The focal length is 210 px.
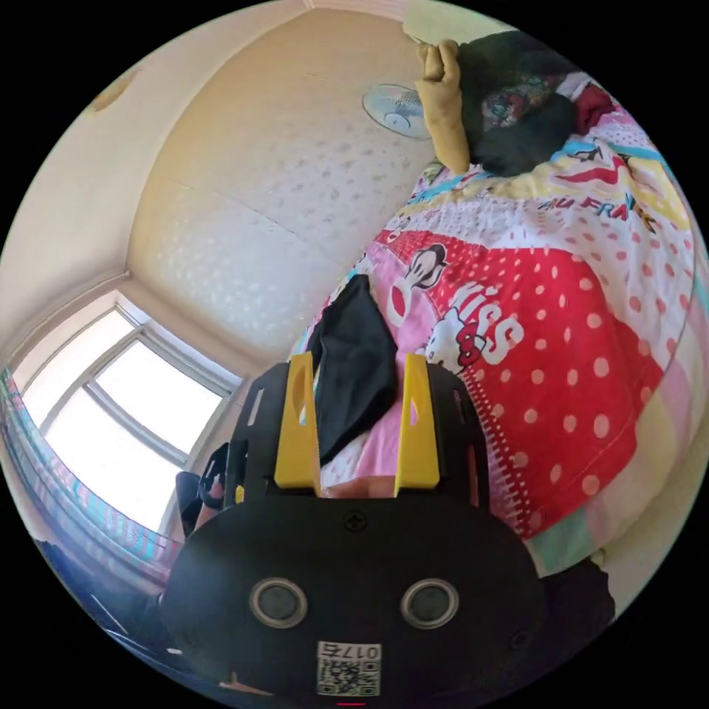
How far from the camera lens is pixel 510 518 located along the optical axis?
75mm
